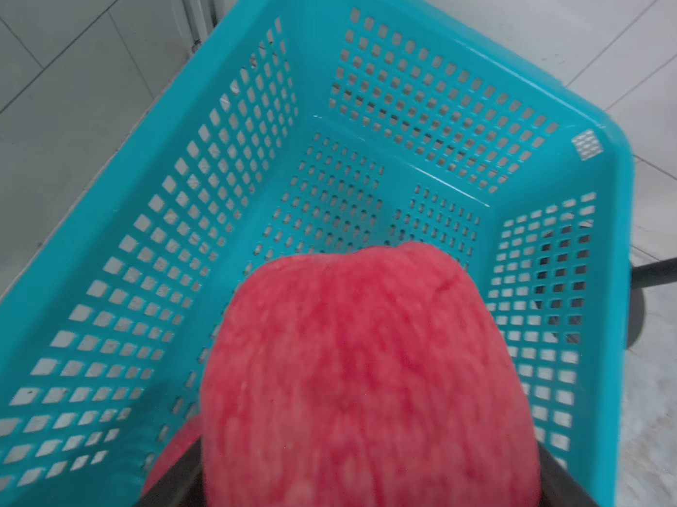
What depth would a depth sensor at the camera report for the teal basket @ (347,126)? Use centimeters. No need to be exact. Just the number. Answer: 28
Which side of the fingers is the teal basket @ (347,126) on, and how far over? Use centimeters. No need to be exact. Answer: left: 2
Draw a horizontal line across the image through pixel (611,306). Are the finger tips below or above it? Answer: below
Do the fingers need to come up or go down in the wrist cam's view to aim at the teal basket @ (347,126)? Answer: up
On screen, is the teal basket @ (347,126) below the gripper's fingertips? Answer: no
